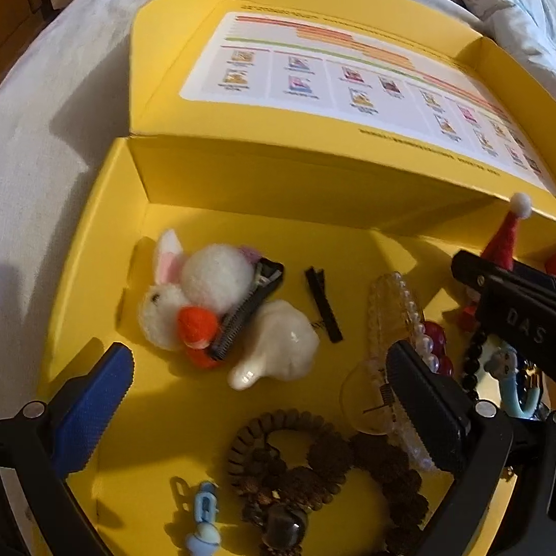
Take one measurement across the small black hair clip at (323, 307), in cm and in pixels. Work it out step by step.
Real size: about 4.0 cm
Opposite edges: (312, 266), (334, 343)
Size in the image = sqrt((334 - 312)^2 + (343 - 266)^2) = 80 px
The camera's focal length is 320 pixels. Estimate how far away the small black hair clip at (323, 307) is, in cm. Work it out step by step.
Distance = focal length * real size / size in the image = 320 * 4.0 / 80 = 16.0 cm
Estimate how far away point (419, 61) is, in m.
0.225
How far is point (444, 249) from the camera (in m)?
0.179
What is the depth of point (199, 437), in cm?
12.7
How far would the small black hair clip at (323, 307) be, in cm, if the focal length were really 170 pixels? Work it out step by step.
Distance = focal length * real size / size in the image = 170 * 4.0 / 80 = 8.5 cm
